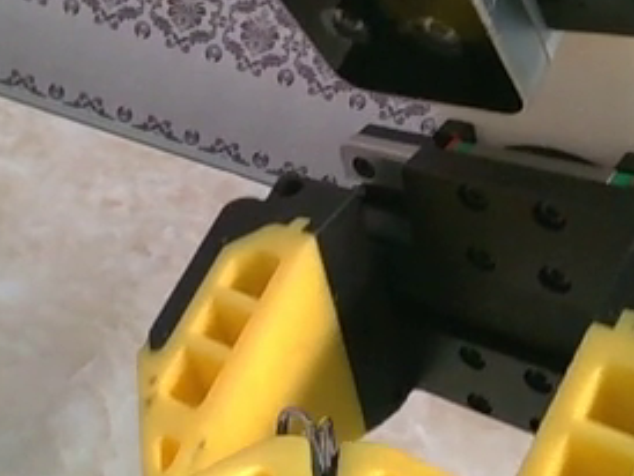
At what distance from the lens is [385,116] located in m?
0.72

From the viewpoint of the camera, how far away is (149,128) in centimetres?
75.6

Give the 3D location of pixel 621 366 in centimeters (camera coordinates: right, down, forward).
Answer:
(4.5, 1.9, 13.7)

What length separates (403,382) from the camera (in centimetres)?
21.9

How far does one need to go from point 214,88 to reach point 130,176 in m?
0.14

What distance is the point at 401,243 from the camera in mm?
197

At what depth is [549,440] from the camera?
134 mm

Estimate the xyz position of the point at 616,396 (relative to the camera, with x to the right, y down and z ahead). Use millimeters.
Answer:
(45, 24, 139)

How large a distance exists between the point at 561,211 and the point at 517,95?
3.2 cm

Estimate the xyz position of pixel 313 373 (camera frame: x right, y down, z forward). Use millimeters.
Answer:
(-1, 27, 186)

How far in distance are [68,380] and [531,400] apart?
32.2 centimetres

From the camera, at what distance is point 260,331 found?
171 mm

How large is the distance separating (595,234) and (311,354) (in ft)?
0.20

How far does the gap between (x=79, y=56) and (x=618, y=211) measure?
2.092 feet

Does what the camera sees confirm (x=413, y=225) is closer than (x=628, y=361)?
No

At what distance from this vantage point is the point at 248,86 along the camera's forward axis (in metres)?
0.72

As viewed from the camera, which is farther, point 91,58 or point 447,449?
point 91,58

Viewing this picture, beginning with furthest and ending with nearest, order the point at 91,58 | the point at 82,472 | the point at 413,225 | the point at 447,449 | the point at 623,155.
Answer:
the point at 91,58 > the point at 447,449 > the point at 82,472 > the point at 413,225 > the point at 623,155

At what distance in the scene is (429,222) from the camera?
187mm

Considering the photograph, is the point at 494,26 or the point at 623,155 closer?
the point at 494,26

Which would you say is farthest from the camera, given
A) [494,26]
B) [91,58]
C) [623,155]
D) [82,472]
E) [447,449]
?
[91,58]

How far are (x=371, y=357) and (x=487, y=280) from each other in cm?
3.3

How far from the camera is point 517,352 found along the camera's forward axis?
194 millimetres
